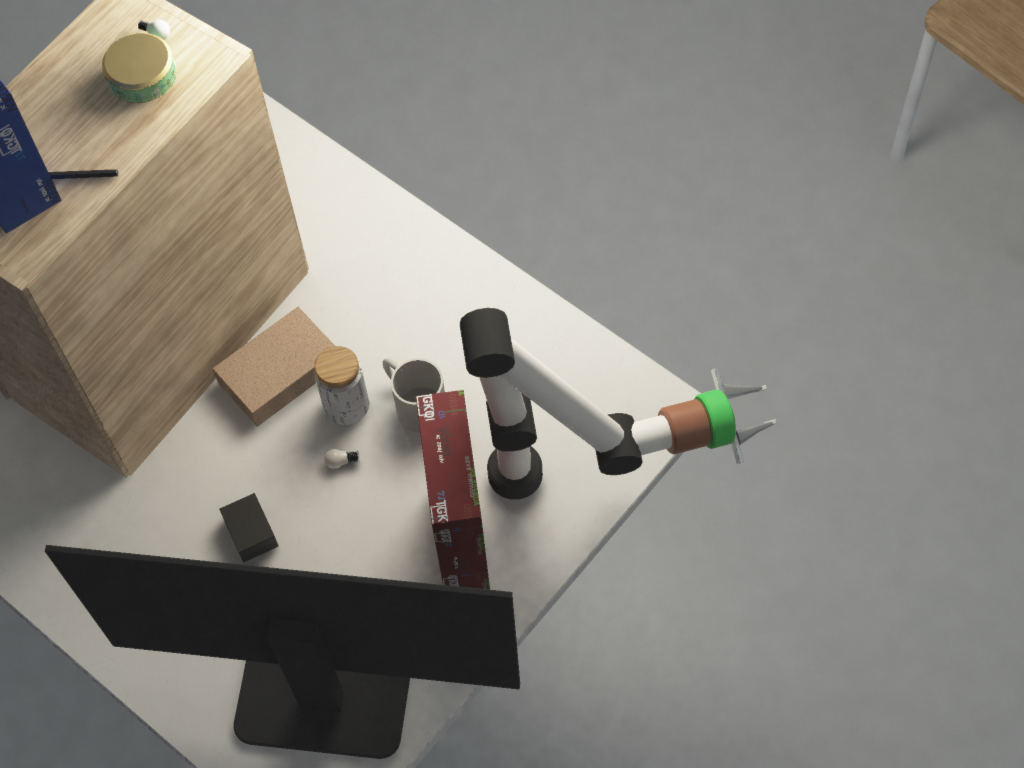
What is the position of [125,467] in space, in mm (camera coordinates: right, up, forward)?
(-540, -117, 2393)

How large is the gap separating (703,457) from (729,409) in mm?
1160

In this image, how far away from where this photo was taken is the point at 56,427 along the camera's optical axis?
243.7cm

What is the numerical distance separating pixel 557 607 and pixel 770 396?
0.62m

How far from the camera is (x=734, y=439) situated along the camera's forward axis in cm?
228.7

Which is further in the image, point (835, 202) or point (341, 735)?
point (835, 202)

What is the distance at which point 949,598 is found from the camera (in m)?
3.26

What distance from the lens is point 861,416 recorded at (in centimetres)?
344.8

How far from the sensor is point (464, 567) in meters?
2.21

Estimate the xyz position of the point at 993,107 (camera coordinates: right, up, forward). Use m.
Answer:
(1.065, 0.611, 3.790)

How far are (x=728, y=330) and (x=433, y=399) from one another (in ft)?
4.96

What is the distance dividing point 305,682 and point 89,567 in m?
0.34

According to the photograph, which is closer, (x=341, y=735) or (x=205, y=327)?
(x=341, y=735)

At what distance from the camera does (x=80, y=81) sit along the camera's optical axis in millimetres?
2095

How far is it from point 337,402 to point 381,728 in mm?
453

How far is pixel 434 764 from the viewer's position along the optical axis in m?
3.15

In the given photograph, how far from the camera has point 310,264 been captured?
256.8 cm

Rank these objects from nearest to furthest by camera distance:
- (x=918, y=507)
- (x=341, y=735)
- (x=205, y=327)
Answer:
(x=341, y=735), (x=205, y=327), (x=918, y=507)

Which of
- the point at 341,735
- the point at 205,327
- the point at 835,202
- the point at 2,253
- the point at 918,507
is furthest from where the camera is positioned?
the point at 835,202

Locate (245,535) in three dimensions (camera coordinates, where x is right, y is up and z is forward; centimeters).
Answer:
(-36.2, -20.6, 232.7)

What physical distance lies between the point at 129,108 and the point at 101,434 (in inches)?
18.28

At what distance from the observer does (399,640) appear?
203.4 cm

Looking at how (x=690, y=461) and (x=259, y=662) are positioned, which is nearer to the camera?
(x=259, y=662)
